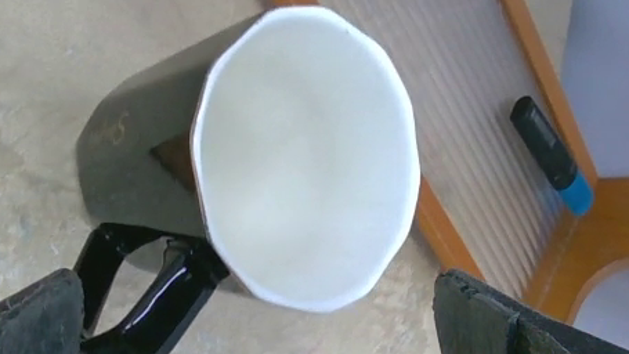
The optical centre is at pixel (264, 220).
Assuming camera axes x right, y down, z forward, what's the position vector of the black mug with respect to the gripper fingertips, in cm?
=> [1.0, -6.3, 4.7]
